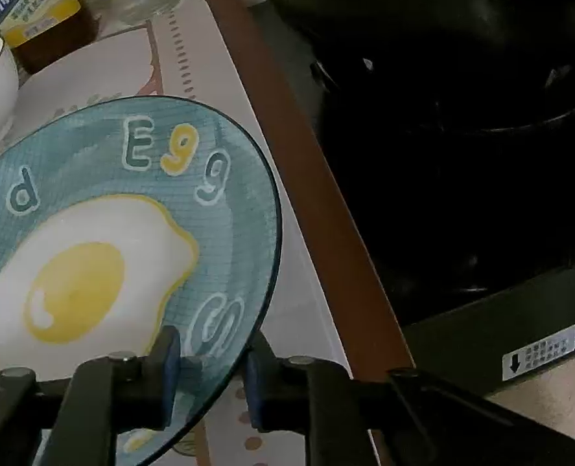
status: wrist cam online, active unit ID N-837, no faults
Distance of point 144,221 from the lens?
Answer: It's about 21.9 cm away.
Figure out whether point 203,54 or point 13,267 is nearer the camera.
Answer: Point 13,267 is nearer.
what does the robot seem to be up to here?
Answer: It seems to be reaching for or gripping the edge of the round item with the egg picture.
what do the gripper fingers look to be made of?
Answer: They look like black plastic or rubber.
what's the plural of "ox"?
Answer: oxen
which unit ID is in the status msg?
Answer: The active unit ID is N-837.
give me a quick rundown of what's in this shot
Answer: A dark gripper is over the edge of a round blue-green item with a fried egg design, on a light surface with a brown border, with a large black object to the right.
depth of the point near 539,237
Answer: About 22.9 cm.
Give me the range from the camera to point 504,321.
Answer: About 22.3 cm from the camera.
